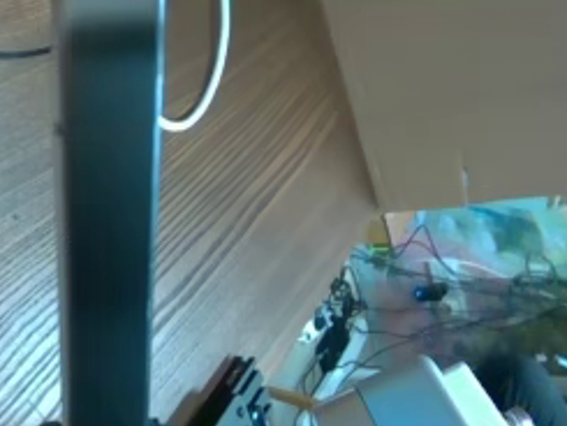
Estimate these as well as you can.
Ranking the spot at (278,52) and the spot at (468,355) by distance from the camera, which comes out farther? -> The spot at (468,355).
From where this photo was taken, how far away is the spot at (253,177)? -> 0.748 m.
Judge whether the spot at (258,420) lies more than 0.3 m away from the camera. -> Yes.
